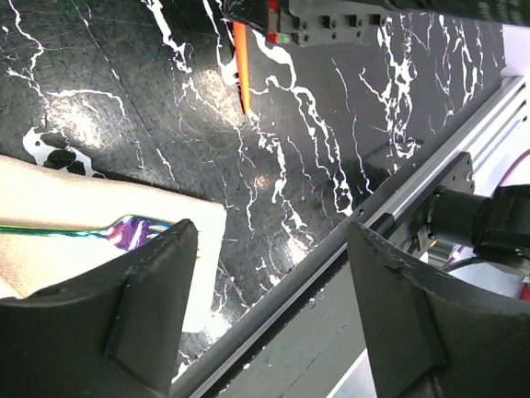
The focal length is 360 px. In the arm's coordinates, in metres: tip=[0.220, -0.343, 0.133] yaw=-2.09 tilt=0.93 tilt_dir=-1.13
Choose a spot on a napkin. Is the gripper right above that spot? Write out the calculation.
Napkin: at (76, 201)
Where the gripper would land: (175, 193)
Error right in the picture ≈ -0.057 m
Error up in the picture ≈ 0.002 m
Picture right, in the arm's axes = (cos(yaw), sin(yaw)) = (cos(-2.09), sin(-2.09)) = (-0.496, -0.868)
Picture up, in the arm's axes = (-sin(yaw), cos(yaw)) = (0.868, -0.496)
Move = error right × picture right + error up × picture up = -0.057 × (-0.496, -0.868) + 0.002 × (0.868, -0.496) = (0.030, 0.048) m
Target = tip + move = (0.220, -0.343) + (0.030, 0.048) = (0.250, -0.295) m
Distance to move = √(0.030² + 0.048²) = 0.057 m
Lined up (within 0.02 m)? 0.057 ≥ 0.02, so no
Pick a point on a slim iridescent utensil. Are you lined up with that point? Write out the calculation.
Slim iridescent utensil: at (122, 228)
Where the gripper would land: (175, 193)
Error right in the picture ≈ -0.033 m
Error up in the picture ≈ -0.018 m
Picture right, in the arm's axes = (cos(yaw), sin(yaw)) = (cos(-2.09), sin(-2.09)) = (-0.496, -0.868)
Picture up, in the arm's axes = (-sin(yaw), cos(yaw)) = (0.868, -0.496)
Move = error right × picture right + error up × picture up = -0.033 × (-0.496, -0.868) + (-0.018) × (0.868, -0.496) = (0.001, 0.038) m
Target = tip + move = (0.220, -0.343) + (0.001, 0.038) = (0.221, -0.305) m
Distance to move = √(0.001² + 0.038²) = 0.038 m
Lined up (within 0.02 m)? 0.038 ≥ 0.02, so no
